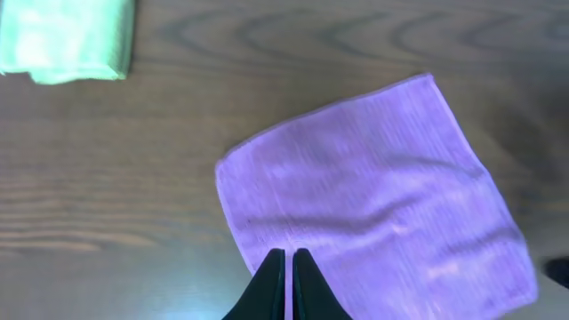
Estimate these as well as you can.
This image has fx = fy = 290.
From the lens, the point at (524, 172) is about 36.2 cm away.
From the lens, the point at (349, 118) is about 35.5 cm away.
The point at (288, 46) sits 36.7 cm from the camera.
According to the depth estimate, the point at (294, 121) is 34.7 cm from the camera.
